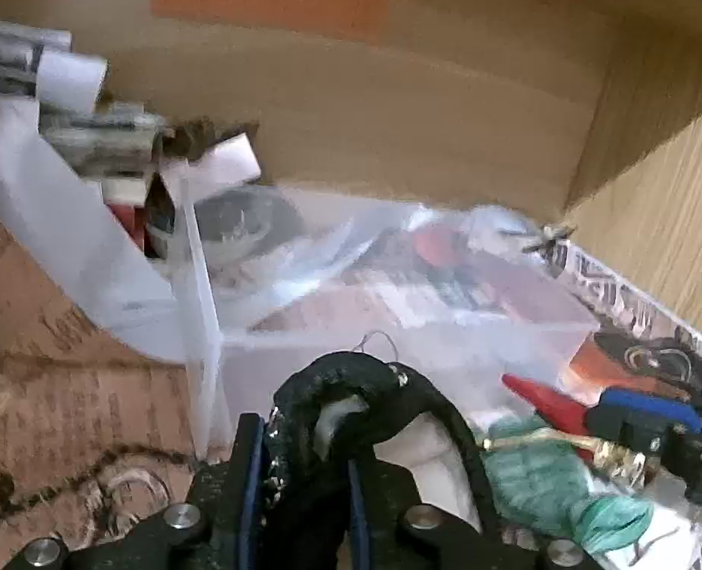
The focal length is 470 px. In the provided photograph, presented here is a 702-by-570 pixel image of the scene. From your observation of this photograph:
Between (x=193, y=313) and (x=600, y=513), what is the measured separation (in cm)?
20.5

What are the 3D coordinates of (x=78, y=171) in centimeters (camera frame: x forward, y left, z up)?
(24.4, 16.6, 7.3)

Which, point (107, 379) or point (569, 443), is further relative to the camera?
point (107, 379)

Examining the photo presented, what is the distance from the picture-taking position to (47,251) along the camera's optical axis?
226 mm

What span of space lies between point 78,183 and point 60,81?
0.065 m

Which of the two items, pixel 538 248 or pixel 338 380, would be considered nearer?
pixel 338 380

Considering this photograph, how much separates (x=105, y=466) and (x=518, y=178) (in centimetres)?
52.9

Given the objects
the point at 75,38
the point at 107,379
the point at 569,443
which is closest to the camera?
the point at 569,443

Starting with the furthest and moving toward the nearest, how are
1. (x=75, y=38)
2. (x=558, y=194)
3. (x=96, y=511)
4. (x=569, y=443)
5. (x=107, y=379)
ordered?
(x=558, y=194)
(x=75, y=38)
(x=107, y=379)
(x=569, y=443)
(x=96, y=511)

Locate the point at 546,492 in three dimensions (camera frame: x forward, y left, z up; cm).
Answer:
(17.6, -8.8, -8.9)

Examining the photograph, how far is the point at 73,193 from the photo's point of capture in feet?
0.788

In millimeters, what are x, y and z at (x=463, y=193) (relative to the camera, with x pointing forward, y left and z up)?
(525, -131, 107)

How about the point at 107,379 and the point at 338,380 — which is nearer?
the point at 338,380

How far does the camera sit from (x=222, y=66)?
0.358 metres

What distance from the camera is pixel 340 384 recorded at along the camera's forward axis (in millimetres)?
116

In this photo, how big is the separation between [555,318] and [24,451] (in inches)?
13.75

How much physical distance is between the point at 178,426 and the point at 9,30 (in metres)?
0.246

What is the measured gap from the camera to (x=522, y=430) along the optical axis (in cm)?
21.0

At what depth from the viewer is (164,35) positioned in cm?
32.4

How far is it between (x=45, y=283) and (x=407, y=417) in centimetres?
18.2

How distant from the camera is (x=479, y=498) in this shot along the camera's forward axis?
0.137 metres

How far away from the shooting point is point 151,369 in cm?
25.0

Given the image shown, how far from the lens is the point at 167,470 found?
0.196 m
